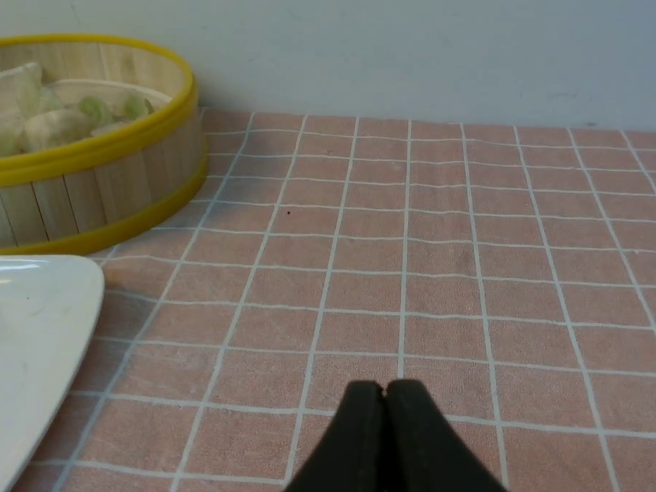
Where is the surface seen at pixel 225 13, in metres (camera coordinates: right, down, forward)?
(-0.091, -0.208, 0.599)

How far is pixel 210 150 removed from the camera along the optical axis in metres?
0.58

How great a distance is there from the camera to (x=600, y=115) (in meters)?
0.61

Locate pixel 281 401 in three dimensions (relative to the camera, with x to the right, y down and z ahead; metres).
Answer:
(-0.024, 0.079, 0.333)

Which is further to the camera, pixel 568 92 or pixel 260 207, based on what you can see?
pixel 568 92

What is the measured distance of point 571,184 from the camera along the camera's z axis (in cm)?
53.0

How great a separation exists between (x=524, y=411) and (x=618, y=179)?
292mm

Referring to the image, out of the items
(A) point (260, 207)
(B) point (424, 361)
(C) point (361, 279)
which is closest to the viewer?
(B) point (424, 361)

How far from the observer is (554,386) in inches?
13.34

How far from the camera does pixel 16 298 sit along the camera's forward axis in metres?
0.40

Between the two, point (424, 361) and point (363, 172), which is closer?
point (424, 361)

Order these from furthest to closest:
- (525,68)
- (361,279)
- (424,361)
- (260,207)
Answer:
(525,68), (260,207), (361,279), (424,361)

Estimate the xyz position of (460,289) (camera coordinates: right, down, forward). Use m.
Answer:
(0.084, 0.027, 0.410)

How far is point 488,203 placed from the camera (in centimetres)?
50.4

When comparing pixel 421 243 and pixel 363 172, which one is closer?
pixel 421 243

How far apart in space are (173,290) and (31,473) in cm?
14.0

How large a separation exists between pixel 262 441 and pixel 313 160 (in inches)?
11.97

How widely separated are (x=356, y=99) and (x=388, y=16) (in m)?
0.08

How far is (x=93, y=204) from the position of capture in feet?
1.43

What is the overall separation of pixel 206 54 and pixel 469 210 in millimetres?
298

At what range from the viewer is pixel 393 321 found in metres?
0.39

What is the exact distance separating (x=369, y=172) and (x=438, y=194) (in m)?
0.07

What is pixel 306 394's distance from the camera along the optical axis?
33.7cm
